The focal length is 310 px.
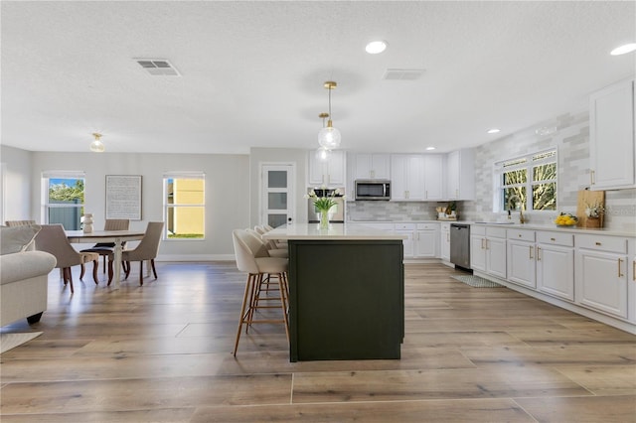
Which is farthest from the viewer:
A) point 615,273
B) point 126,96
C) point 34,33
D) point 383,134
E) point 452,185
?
point 452,185

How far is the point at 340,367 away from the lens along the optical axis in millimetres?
2127

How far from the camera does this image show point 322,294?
2207mm

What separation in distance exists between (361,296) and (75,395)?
184cm

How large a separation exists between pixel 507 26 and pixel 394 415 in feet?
8.40

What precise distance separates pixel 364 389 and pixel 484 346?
1.20 meters

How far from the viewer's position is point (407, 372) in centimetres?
205

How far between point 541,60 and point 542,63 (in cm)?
7

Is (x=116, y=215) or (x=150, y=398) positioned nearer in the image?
(x=150, y=398)

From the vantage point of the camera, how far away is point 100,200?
688 centimetres

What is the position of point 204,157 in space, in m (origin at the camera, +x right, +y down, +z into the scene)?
(-2.57, -1.23, 7.02)

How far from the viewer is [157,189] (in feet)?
22.9

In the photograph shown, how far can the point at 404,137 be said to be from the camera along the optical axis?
210 inches

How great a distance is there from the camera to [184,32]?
2.18 meters

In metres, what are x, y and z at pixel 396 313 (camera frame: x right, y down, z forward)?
(0.56, 0.73, 2.22)

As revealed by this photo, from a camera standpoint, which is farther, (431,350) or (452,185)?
(452,185)

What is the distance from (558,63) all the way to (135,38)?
3406 mm

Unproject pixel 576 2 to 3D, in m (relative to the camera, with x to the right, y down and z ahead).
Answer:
(1.58, -1.28, 1.89)

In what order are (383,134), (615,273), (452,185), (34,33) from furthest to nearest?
(452,185) > (383,134) > (615,273) > (34,33)

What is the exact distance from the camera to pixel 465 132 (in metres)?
4.98

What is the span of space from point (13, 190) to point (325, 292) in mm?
7571

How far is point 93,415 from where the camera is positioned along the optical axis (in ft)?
5.40
